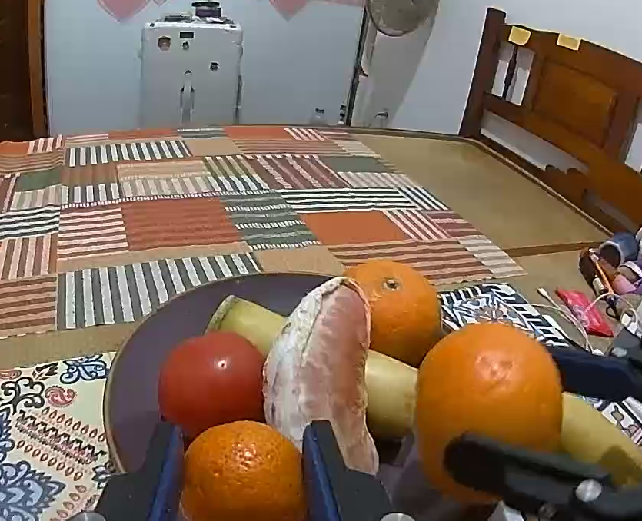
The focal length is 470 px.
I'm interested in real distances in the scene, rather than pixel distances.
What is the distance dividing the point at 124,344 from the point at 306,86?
2138 millimetres

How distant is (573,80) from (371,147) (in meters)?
0.710

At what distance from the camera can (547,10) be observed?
51.26 inches

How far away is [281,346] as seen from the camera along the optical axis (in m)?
0.183

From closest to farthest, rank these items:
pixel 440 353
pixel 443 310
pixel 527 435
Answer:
pixel 527 435, pixel 440 353, pixel 443 310

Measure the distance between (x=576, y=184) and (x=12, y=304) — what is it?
147.8cm

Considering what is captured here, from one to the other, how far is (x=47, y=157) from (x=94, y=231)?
406 mm

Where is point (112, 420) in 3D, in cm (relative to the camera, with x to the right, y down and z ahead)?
(-8.5, 6.6, 17.3)

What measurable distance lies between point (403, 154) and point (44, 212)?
96.3cm

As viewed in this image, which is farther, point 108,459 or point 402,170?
point 402,170

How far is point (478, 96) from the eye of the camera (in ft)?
5.341

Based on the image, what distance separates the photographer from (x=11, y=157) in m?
0.912

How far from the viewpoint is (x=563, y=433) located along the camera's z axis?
0.705 feet

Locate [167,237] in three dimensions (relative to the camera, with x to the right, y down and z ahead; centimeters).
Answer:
(-23.7, -3.9, 71.1)

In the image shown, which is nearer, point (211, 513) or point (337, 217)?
point (211, 513)

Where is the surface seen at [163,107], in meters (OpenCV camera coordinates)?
(-0.550, -0.570, 1.589)

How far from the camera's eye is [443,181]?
1.190 m

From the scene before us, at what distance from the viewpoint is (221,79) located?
1.597 meters

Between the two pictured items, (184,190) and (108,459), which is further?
(184,190)

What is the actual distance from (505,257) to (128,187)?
2.418 ft

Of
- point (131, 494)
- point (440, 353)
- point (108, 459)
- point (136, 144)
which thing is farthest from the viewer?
point (136, 144)

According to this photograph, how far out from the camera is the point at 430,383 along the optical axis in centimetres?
15.2

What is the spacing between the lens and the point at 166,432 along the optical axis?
0.344 feet
